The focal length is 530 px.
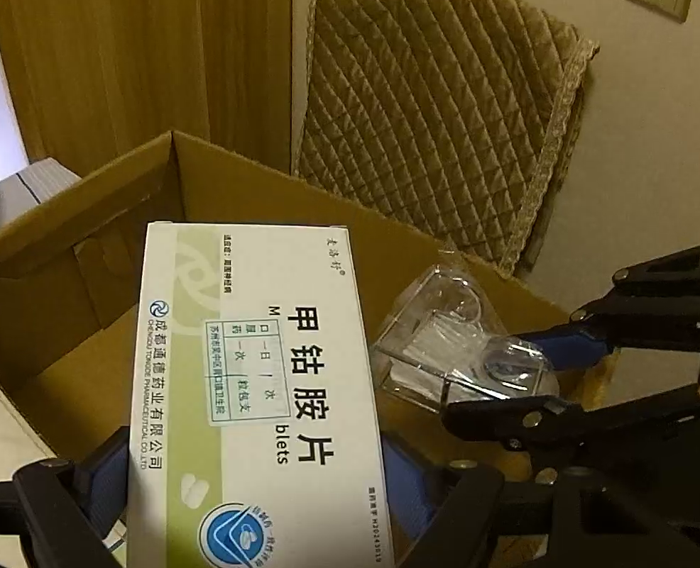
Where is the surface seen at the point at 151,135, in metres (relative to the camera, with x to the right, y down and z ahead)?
(-0.280, -0.220, 0.707)

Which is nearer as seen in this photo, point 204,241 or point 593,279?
point 204,241

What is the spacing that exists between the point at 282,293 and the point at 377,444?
55 mm

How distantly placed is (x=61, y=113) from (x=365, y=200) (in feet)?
1.554

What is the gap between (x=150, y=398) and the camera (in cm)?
13.3

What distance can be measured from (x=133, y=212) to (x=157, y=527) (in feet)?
0.970

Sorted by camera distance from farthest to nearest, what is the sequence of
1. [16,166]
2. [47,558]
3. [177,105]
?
[177,105] → [16,166] → [47,558]

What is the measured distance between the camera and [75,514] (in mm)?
71

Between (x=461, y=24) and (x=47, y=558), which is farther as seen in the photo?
(x=461, y=24)

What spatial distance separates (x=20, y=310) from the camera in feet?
1.006

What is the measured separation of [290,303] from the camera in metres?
0.162

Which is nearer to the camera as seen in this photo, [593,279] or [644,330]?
[644,330]

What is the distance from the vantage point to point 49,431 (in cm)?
31.3

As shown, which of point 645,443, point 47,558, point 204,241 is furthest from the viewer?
point 204,241

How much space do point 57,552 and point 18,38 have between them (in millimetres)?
611

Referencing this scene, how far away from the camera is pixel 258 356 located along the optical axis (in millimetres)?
149

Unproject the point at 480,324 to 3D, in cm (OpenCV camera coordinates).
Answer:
(5.8, 1.7, 22.9)

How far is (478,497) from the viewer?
3.36 inches

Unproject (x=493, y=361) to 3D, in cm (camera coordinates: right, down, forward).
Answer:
(6.0, 3.1, 21.3)

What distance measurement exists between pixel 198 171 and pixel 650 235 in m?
0.610

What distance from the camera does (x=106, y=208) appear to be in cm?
33.8

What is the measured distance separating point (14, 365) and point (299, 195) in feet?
0.773

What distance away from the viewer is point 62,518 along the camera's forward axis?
68 millimetres
